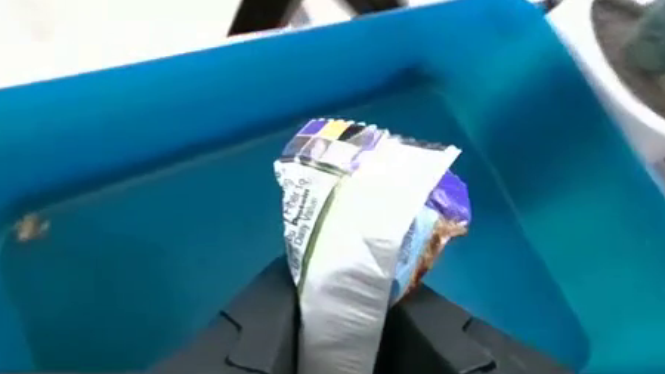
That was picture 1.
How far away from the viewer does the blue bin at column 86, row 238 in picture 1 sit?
0.177 metres
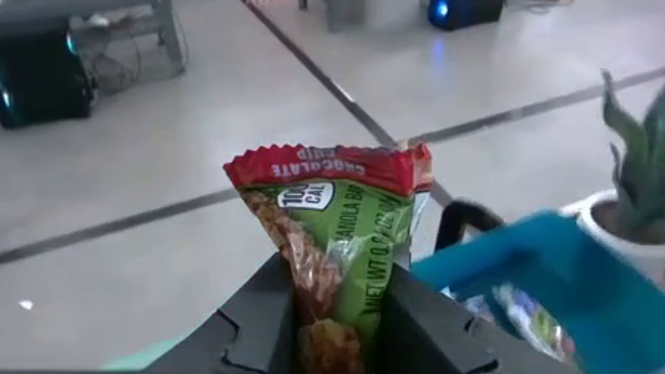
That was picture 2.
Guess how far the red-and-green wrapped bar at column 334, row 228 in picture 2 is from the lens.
0.091 metres
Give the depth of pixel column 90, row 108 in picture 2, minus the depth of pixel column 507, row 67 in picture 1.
2.188 metres
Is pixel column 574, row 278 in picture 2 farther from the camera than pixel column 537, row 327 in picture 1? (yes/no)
yes
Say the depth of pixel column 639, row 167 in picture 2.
0.490 metres
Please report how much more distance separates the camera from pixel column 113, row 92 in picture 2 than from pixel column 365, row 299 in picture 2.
2.545 metres
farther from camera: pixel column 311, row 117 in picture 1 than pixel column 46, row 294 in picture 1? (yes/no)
yes
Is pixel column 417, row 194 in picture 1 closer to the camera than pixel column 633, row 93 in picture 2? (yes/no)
yes
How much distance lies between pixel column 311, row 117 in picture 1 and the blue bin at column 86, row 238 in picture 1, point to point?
0.115 metres
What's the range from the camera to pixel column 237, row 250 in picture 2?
1.697 metres
